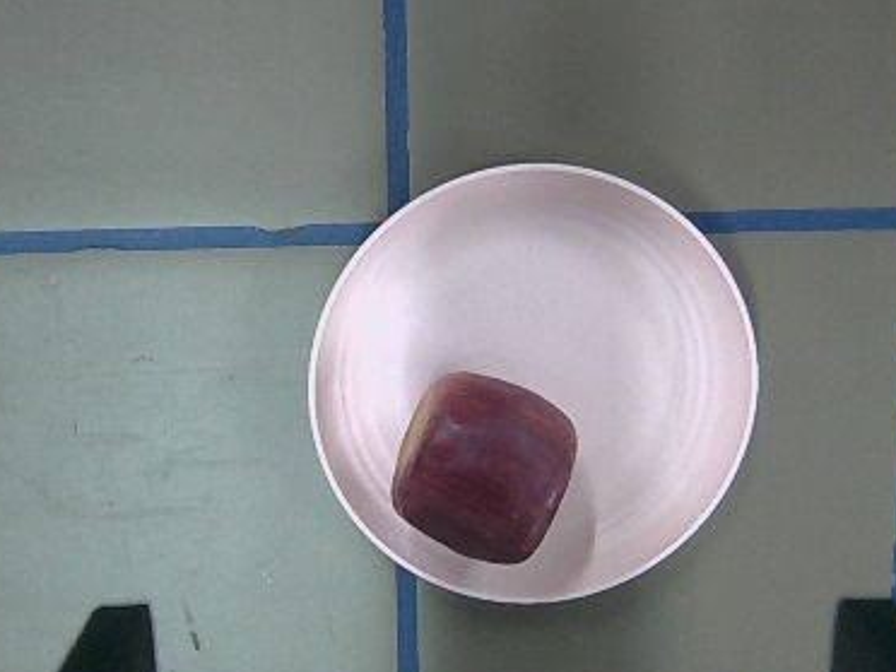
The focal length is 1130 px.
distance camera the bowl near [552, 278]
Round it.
51 cm or so.
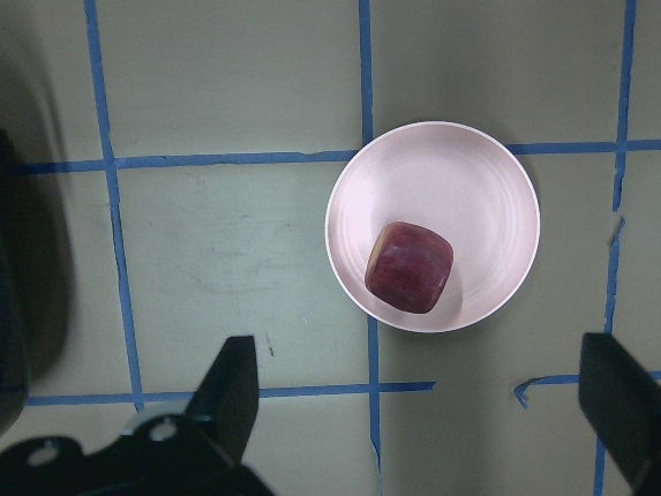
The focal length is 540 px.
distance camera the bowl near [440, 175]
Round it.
51 cm or so.
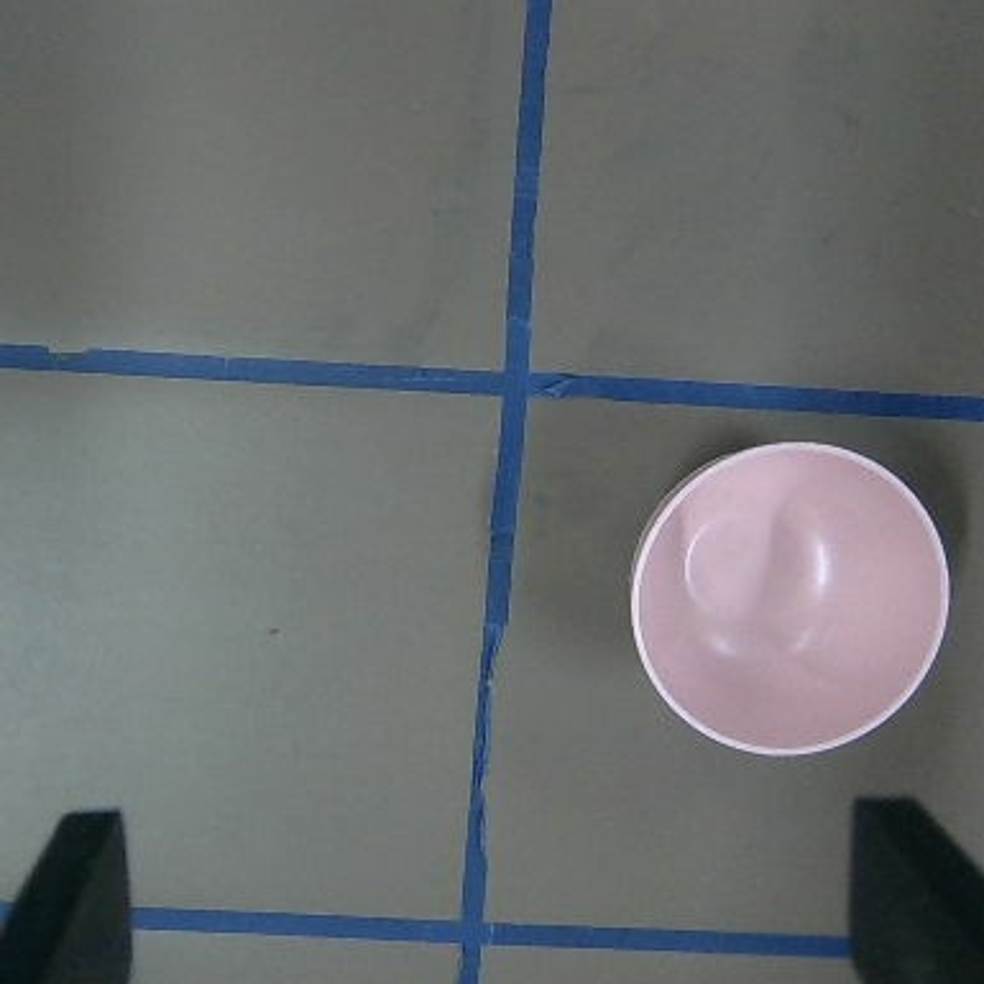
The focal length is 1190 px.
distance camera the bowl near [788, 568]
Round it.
49 cm or so.
